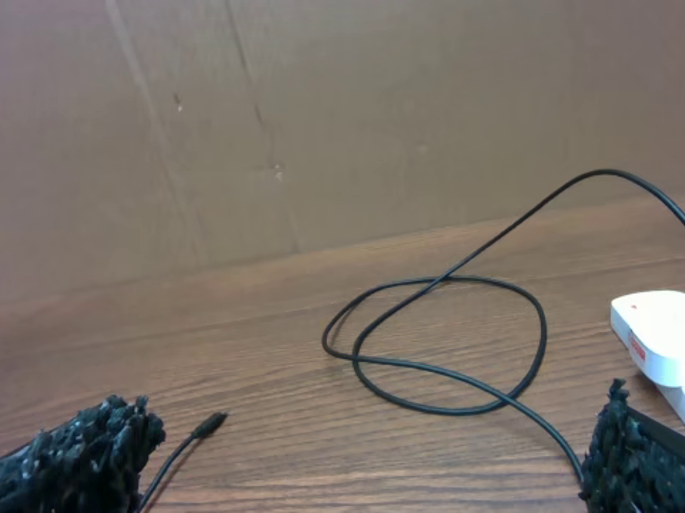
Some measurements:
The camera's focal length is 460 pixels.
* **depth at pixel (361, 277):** 0.553 m
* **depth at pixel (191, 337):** 0.521 m
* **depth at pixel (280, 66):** 0.565 m
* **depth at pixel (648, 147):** 0.552 m
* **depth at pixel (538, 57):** 0.526 m
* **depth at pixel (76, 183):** 0.662 m
